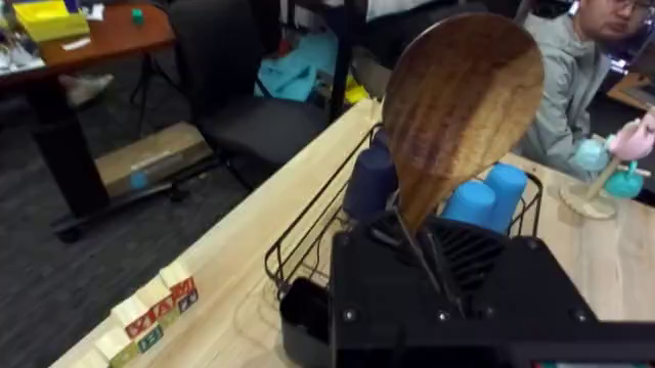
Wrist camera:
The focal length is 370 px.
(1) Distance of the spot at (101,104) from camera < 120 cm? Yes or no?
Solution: No
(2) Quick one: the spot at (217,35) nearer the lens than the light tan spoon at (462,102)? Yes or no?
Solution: No
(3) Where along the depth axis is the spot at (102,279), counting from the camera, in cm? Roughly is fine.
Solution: 147 cm
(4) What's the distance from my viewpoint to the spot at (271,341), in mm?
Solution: 473 mm
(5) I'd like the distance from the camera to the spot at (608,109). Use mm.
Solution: 1578 mm
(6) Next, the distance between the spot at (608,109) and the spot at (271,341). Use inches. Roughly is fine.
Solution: 69 in
